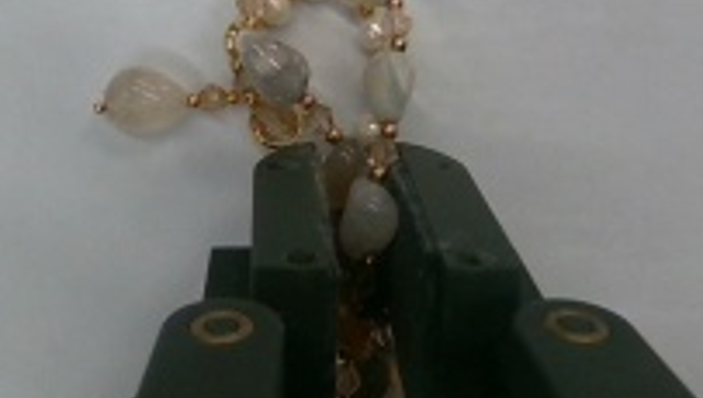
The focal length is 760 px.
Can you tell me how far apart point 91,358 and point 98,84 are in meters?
0.044

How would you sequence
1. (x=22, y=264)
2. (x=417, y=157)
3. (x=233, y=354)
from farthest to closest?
1. (x=22, y=264)
2. (x=417, y=157)
3. (x=233, y=354)

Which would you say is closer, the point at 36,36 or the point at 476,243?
the point at 476,243

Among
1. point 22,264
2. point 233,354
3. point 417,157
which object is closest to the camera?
point 233,354

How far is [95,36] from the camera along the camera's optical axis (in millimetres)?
114

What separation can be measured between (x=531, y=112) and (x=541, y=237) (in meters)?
0.020

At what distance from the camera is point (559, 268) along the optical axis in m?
0.122

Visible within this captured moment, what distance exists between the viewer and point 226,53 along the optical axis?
102 millimetres

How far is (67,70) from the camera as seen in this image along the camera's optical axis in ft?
0.376

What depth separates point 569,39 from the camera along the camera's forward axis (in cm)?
11.8

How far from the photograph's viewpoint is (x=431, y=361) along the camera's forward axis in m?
0.079

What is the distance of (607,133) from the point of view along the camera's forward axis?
4.70 inches

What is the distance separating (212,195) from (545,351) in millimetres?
60

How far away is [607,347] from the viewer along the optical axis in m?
0.071

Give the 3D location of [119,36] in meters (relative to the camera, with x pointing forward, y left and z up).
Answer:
(0.114, 0.036, 0.025)

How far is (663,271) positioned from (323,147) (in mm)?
61

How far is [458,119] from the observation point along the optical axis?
4.57 inches

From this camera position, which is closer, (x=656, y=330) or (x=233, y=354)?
(x=233, y=354)

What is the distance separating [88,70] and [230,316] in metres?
0.060

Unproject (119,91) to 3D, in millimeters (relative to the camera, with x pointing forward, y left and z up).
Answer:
(114, 36, 17)

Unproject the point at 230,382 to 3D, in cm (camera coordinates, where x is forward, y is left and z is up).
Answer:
(6.4, 1.0, -1.6)
